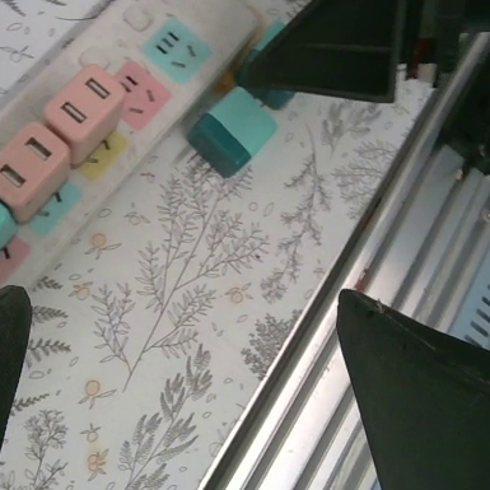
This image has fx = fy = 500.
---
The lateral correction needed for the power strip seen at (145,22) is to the left.
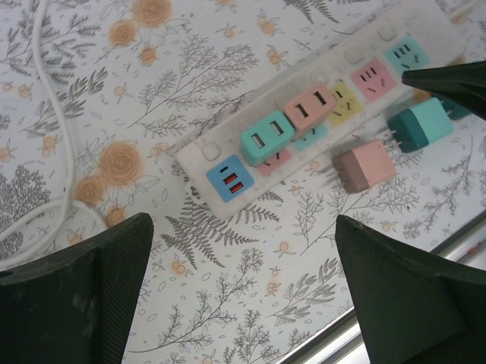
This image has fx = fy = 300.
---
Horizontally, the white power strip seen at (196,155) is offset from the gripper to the left.
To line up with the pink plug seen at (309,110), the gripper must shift right.
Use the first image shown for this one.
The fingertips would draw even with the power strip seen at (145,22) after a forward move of 21.9 centimeters.
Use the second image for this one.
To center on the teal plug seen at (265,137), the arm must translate right.
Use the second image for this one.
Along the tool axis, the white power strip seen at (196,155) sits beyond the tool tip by 11.6 centimeters.
